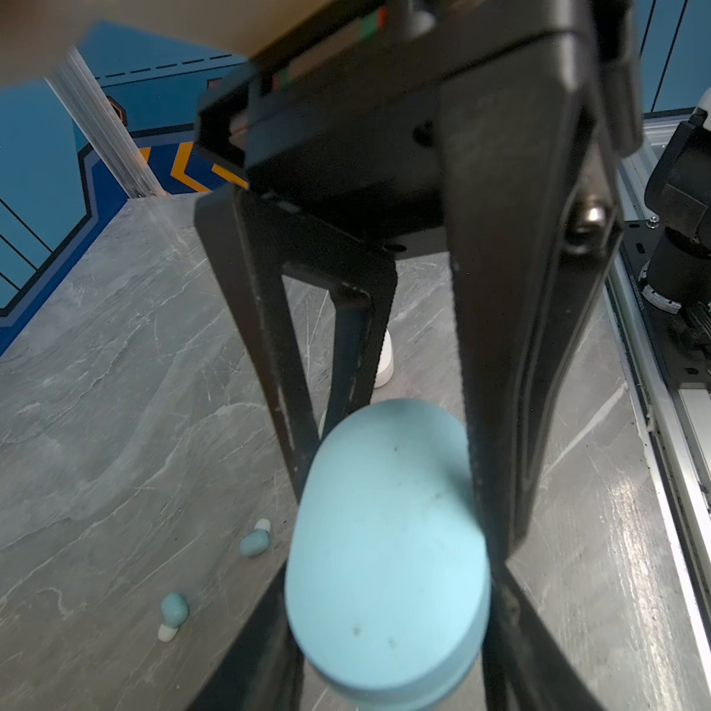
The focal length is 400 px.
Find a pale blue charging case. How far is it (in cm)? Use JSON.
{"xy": [389, 566], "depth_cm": 7.7}
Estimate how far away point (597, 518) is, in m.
0.284
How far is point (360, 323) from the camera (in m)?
0.130
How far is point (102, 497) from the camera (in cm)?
35.6
